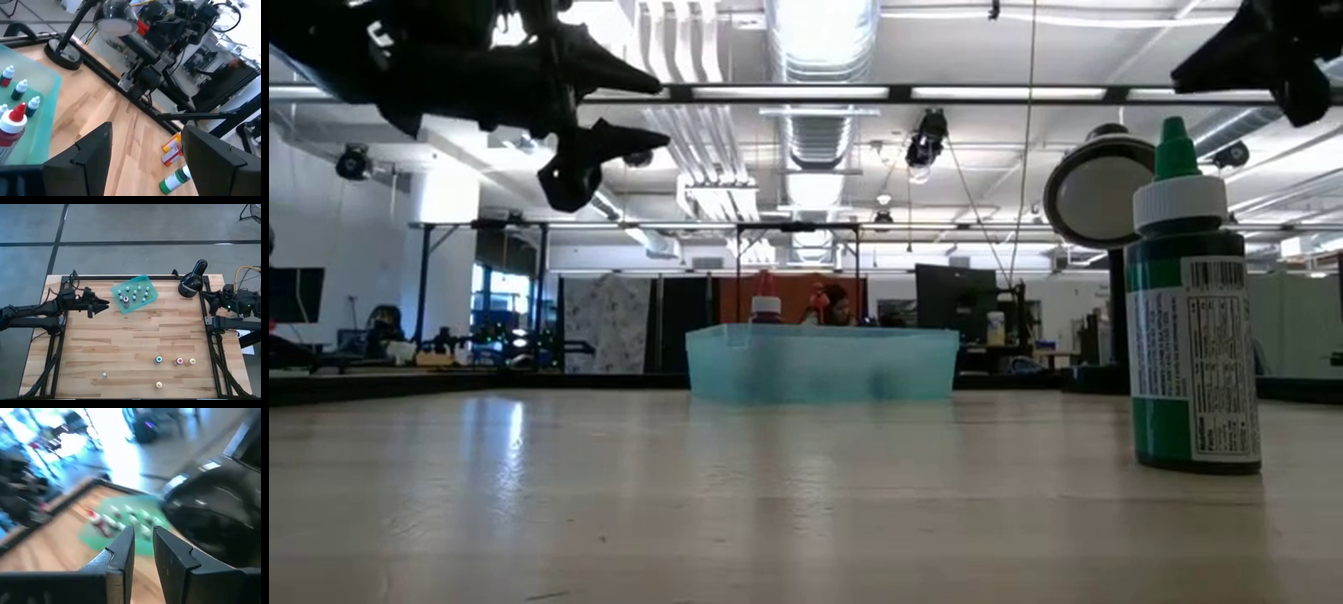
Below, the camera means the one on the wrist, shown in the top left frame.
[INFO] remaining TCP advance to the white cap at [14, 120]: 93 mm
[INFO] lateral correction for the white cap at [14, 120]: left
